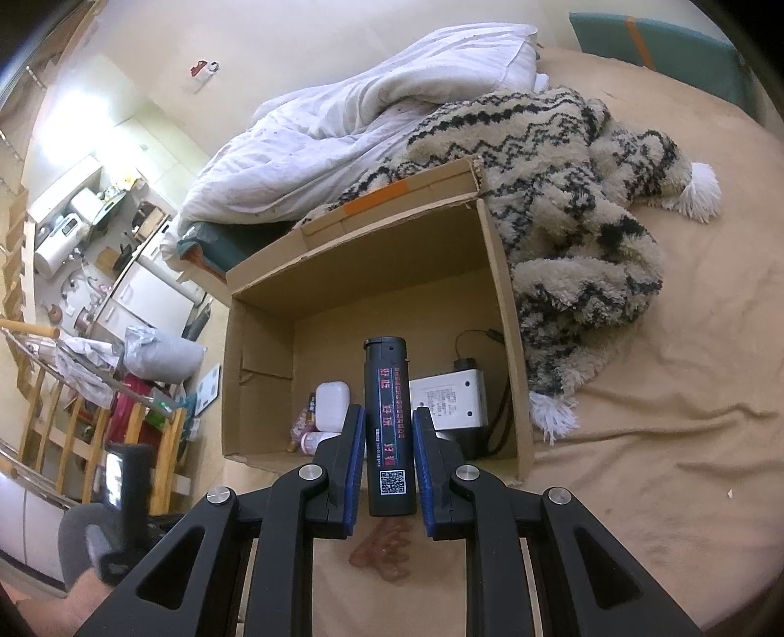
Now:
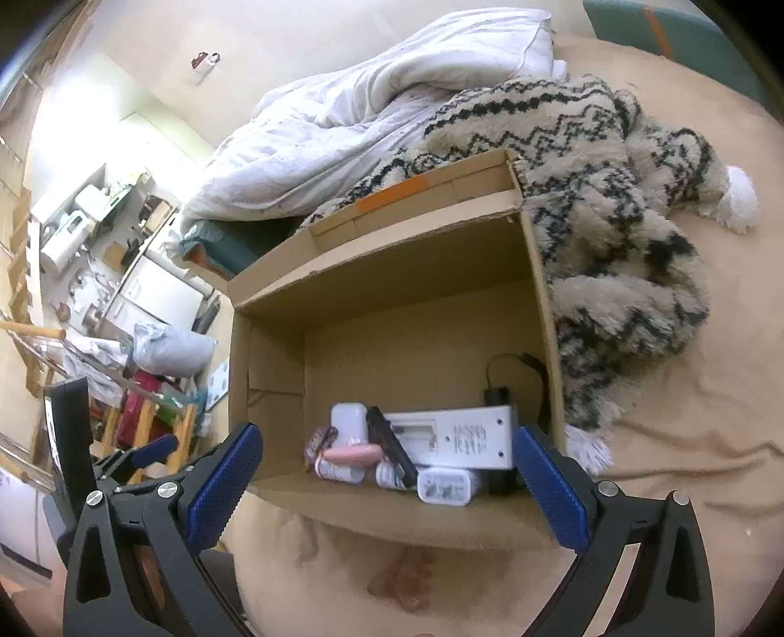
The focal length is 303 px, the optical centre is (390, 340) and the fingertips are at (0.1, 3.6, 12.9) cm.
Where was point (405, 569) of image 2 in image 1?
[384, 538]
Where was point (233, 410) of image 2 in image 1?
[226, 392]
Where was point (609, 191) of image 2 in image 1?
[568, 187]
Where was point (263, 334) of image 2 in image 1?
[256, 320]
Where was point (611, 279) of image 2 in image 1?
[567, 260]
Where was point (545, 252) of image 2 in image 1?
[509, 242]
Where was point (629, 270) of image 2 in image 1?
[584, 253]
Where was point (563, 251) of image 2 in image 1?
[524, 240]
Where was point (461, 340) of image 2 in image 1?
[434, 320]
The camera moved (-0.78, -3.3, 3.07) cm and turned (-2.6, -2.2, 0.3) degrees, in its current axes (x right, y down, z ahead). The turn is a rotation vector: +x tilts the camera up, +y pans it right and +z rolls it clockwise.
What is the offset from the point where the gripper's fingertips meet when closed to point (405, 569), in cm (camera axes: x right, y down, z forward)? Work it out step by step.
Match in image 1: (384, 538)
Lens distortion: too large to triangulate
Depth by eye ~ 21.1 cm
Right of the camera ~ 1.3 cm
Down from the camera ~ 20.3 cm
Offset = (right, down, depth) - fingertips = (1.3, 20.3, 21.1) - (0.1, 3.6, 12.9) = (1.2, 16.7, 8.2) cm
Would the fingertips close on that exact spot? no
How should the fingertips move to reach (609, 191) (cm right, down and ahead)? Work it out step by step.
Match in image 1: (568, 187)
Lens distortion: too large to triangulate
Depth by eye ~ 18.5 cm
Right of the camera ~ 18.9 cm
Down from the camera ~ -12.8 cm
Offset = (right, down, depth) - fingertips = (18.9, -12.8, 18.5) - (0.1, 3.6, 12.9) = (18.8, -16.4, 5.6) cm
Would the fingertips close on that exact spot? no
